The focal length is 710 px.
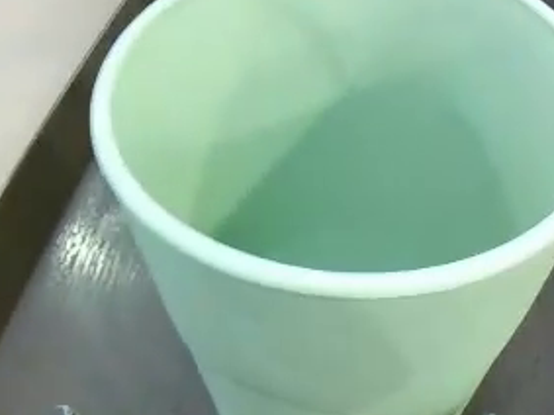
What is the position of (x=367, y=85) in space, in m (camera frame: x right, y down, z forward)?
(0.021, -0.028, 0.162)

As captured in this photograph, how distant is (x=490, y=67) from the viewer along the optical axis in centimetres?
14.1

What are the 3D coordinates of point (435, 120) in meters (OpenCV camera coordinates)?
(0.036, -0.020, 0.158)

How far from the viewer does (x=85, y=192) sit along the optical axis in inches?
12.44

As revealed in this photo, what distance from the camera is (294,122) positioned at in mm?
167

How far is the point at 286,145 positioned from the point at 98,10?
0.946 feet

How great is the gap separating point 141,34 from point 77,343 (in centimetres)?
17.1

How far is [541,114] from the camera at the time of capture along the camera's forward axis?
0.427ft

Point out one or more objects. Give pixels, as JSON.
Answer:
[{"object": "cup", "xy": [357, 220]}]

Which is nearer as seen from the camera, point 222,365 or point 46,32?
point 222,365

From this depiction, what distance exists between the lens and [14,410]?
0.247 metres

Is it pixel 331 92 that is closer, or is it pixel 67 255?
pixel 331 92

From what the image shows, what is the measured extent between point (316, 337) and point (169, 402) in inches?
6.33

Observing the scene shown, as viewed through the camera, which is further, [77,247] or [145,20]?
[77,247]

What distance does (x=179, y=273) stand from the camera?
105mm

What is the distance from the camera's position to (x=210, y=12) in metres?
0.139

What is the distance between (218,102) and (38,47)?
11.27 inches

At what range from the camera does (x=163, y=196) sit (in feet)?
0.463
